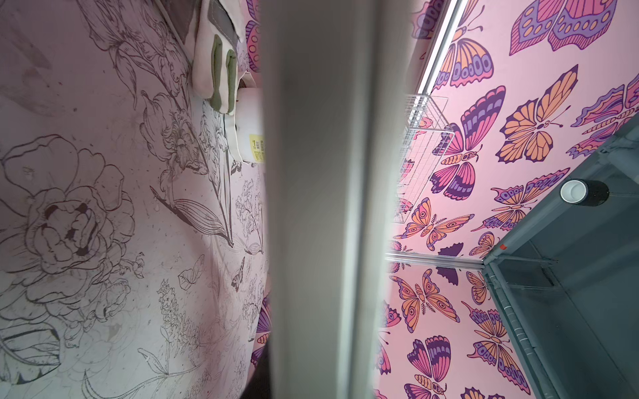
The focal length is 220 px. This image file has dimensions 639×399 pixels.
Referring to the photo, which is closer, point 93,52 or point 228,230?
point 93,52

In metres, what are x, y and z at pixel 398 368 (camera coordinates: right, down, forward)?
(0.284, 0.517, 0.712)

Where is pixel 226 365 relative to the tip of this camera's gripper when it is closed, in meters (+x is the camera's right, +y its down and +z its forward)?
(-0.176, 0.291, 0.385)

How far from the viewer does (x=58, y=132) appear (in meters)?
0.136

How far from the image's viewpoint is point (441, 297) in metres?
0.871

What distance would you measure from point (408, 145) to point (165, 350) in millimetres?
636

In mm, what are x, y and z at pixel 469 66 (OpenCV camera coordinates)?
(353, -266, 493)

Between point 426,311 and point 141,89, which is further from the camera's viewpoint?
point 426,311

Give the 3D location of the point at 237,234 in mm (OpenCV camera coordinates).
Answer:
(-154, 79, 485)

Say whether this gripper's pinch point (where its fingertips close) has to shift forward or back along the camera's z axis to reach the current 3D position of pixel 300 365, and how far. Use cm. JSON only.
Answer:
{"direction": "back", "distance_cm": 4.1}

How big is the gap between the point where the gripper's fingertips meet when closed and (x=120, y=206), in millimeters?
184

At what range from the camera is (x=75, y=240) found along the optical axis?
151 millimetres

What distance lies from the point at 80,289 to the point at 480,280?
121.5cm

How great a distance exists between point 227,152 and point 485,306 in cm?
106.9

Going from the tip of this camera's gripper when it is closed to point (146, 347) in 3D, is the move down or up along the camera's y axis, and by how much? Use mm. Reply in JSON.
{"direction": "down", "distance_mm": 95}

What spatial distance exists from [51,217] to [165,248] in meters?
0.117

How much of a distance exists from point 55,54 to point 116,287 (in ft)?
0.527

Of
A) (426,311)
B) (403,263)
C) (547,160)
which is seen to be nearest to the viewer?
(547,160)

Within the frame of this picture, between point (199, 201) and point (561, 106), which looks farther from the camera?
point (561, 106)

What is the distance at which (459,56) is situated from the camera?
48.0 cm

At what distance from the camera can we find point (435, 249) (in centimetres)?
93.1

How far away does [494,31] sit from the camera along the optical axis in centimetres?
45.0

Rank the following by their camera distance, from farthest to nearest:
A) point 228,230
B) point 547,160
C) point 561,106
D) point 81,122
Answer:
point 547,160
point 561,106
point 228,230
point 81,122

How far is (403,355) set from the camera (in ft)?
2.418

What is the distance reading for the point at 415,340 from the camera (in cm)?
76.8

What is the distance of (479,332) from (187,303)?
98.2 centimetres

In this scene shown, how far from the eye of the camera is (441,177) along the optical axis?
0.692 m
